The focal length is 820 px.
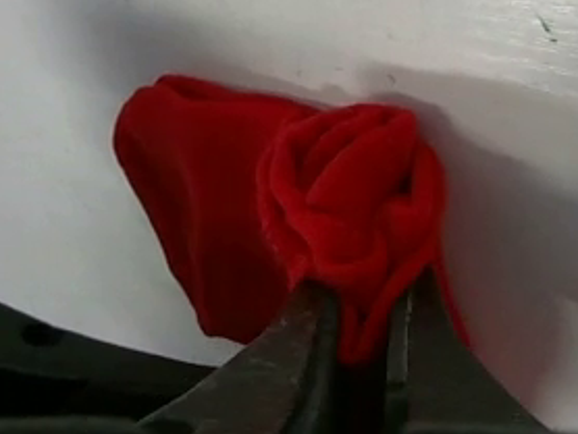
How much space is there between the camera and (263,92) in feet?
0.57

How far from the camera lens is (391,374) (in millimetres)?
94

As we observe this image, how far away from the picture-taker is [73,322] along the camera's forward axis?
0.38 m

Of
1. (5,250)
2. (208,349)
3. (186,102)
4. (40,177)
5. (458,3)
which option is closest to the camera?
(458,3)

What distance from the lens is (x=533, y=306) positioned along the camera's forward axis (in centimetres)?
15.0

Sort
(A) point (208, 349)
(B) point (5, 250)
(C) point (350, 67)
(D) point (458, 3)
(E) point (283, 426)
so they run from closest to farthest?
(E) point (283, 426)
(D) point (458, 3)
(C) point (350, 67)
(A) point (208, 349)
(B) point (5, 250)

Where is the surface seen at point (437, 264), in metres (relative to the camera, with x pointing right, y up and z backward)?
(0.027, -0.009, -0.149)

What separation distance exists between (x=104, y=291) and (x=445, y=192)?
206mm

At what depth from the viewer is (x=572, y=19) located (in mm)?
110

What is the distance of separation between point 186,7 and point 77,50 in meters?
0.06

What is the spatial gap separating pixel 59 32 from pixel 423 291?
148mm

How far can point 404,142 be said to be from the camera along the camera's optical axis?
139mm

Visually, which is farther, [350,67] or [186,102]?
[186,102]

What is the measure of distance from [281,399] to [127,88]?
0.15m

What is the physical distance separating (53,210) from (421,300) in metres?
0.22

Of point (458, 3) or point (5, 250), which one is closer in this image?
point (458, 3)

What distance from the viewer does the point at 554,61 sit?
0.12 meters

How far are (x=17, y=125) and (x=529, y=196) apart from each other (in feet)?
0.69

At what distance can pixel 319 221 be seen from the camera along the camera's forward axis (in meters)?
0.13

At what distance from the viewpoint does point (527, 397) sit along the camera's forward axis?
0.547 feet

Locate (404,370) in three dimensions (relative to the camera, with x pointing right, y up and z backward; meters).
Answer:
(0.013, -0.018, -0.093)

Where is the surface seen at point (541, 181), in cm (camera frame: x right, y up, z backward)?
(4.2, 0.6, -13.1)
